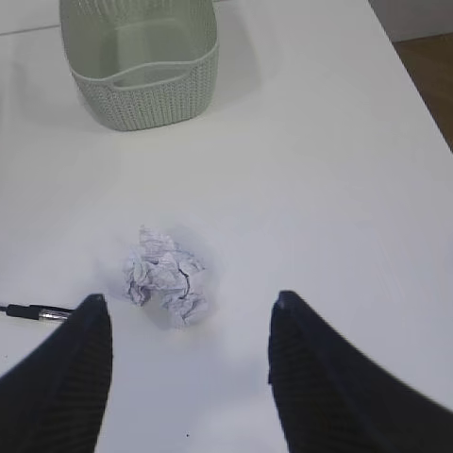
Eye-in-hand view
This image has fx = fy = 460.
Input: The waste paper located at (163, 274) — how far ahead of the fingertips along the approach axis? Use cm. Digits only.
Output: 22.2
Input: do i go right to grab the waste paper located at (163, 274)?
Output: no
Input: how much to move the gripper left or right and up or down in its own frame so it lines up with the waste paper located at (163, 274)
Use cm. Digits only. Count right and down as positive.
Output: [-1.5, 13.2]
